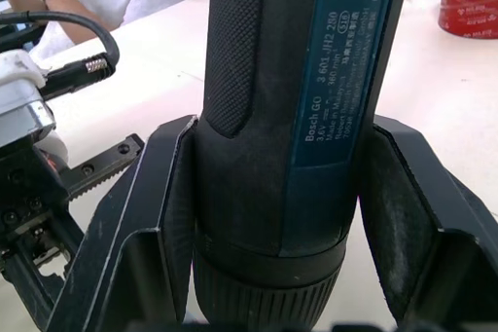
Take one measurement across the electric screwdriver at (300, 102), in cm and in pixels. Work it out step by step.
Real size ≈ 3.2 cm
Edges: (204, 93), (373, 109)
Size in pixels = √((373 − 204)² + (109 − 93)²) = 170 px
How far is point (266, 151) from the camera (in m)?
0.070
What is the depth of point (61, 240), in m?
0.148
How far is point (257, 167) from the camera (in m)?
0.071
